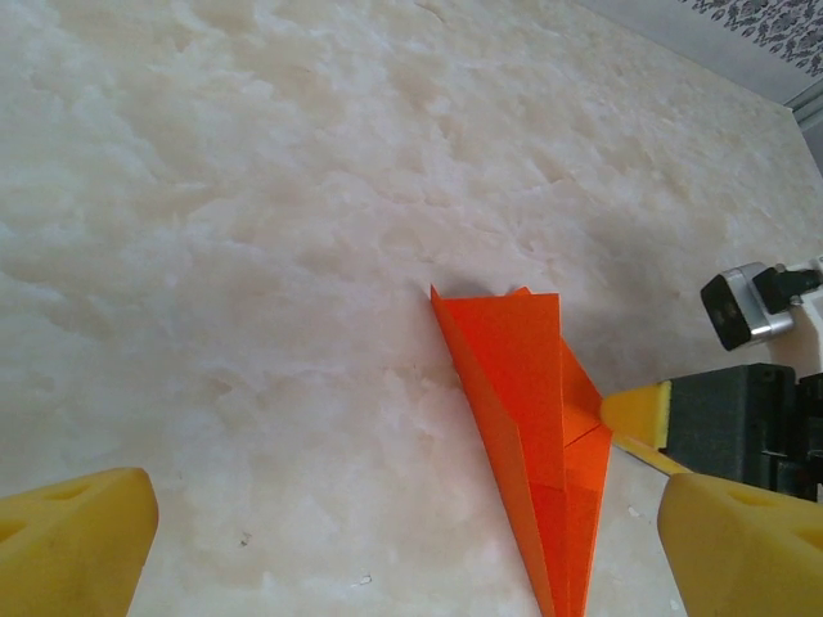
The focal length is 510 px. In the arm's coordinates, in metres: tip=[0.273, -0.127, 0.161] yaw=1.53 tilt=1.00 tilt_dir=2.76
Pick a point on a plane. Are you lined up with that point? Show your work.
Plane: at (521, 399)
Spot straight below the gripper: (243, 533)
Offset right in the image ≈ 0.125 m
Offset up in the image ≈ 0.067 m
Image right, in the arm's axes = (cos(yaw), sin(yaw)) = (cos(1.53), sin(1.53)) = (0.041, 0.999)
Image up, in the arm's axes = (-sin(yaw), cos(yaw)) = (-0.999, 0.041)
Move = offset right · image right + offset up · image up = 0.125 · (0.041, 0.999) + 0.067 · (-0.999, 0.041) = (-0.062, 0.128) m
Goal = tip + move = (0.273, -0.127) + (-0.062, 0.128) = (0.211, 0.001) m
Distance to move = √((-0.062)² + 0.128²) = 0.142 m
Lined up (within 0.02 m)? 0.142 ≥ 0.02, so no
